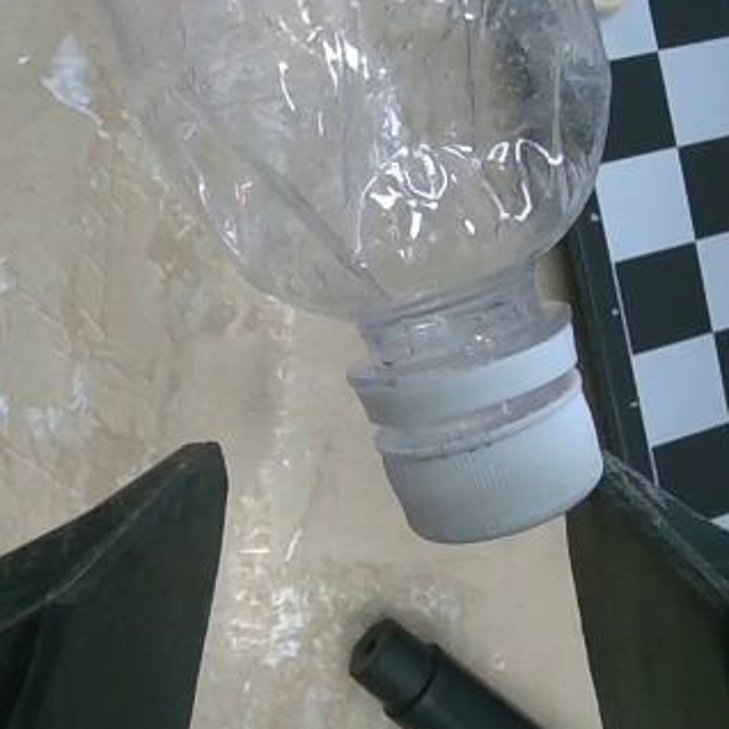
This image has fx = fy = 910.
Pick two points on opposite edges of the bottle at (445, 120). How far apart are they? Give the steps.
Physical size ≈ 5.4 cm
Edges: (187, 182), (609, 81)
Size in pixels = √((609 − 187)² + (182 − 81)²) = 434 px
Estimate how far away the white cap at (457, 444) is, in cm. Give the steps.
Physical size ≈ 2.8 cm
Edges: (383, 464), (587, 411)
Size in pixels = √((587 − 383)² + (464 − 411)²) = 211 px
Distance from the camera = focal length × physical size ÷ size in pixels = 910 × 2.8 ÷ 211 = 12.1 cm
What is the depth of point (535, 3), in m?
0.105
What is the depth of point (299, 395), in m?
0.321
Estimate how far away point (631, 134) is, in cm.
32.8
